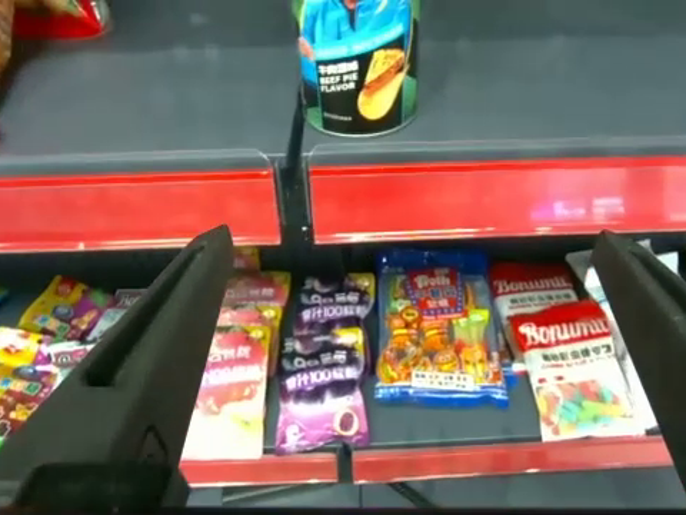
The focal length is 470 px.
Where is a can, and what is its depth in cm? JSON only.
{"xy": [358, 33], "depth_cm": 21.3}
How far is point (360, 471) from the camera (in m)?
0.55
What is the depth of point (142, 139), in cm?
25.2
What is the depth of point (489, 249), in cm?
71.9
